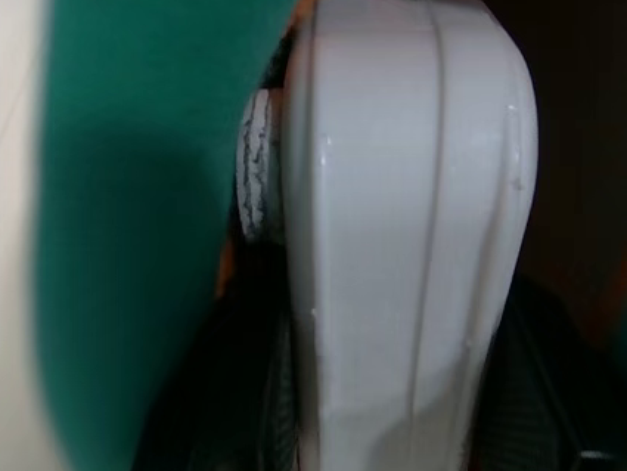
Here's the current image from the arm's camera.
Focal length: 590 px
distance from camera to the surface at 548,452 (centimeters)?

It's 6.0 cm away.

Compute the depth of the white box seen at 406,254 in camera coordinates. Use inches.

Estimated at 2.5 in.

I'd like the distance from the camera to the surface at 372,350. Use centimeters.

I'd say 7.0 cm.

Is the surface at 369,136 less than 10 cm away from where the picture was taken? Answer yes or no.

Yes.

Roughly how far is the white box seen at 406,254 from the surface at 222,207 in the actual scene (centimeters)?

2.3 cm

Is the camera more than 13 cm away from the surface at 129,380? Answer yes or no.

No.

